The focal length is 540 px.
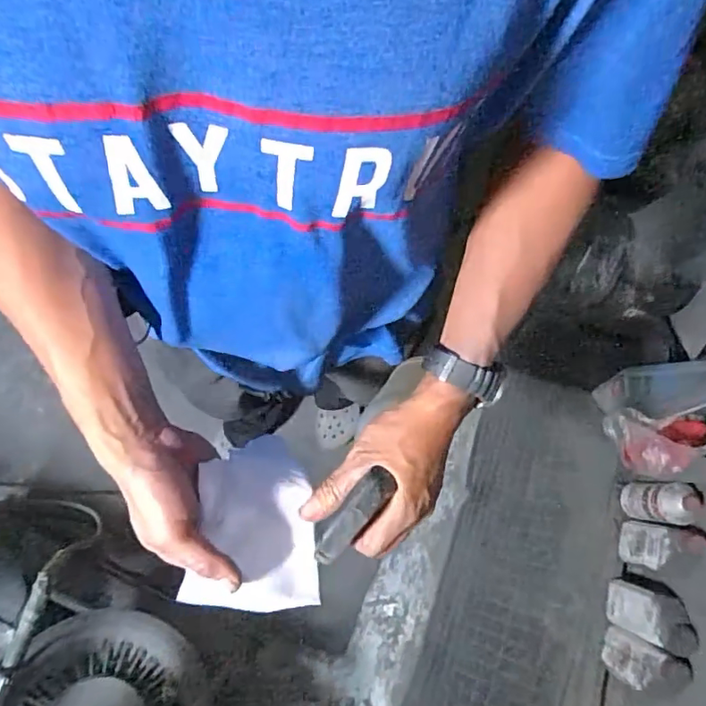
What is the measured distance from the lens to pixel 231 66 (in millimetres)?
208

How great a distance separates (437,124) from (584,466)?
119.9 cm

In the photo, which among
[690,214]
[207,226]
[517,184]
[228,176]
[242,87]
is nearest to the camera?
[242,87]

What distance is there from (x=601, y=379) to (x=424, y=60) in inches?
42.97

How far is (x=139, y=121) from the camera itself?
22.9 cm

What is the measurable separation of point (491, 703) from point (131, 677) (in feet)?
2.46

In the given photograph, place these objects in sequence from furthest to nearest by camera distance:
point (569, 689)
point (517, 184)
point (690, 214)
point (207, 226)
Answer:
point (569, 689) → point (690, 214) → point (517, 184) → point (207, 226)

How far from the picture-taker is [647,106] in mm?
290

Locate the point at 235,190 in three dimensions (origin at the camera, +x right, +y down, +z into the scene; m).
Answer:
(-0.061, -0.084, 0.279)

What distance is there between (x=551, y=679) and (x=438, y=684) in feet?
0.80

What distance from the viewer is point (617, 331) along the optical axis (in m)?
1.15

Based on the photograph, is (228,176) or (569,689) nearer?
(228,176)

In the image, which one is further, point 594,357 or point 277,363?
point 594,357

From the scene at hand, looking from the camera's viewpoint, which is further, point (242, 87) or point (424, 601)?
point (424, 601)

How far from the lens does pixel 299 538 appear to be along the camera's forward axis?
1.542 feet

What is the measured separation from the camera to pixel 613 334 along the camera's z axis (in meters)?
1.16

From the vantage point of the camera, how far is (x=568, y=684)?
45.05 inches

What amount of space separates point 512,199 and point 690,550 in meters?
0.94

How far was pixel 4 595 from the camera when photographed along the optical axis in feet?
3.32

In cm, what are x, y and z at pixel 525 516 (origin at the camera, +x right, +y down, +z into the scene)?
(40.2, 38.3, 125.3)

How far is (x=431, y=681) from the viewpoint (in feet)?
3.89

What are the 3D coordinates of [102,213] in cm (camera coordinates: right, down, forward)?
(-12.7, -7.1, 27.3)

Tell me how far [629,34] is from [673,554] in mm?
1077
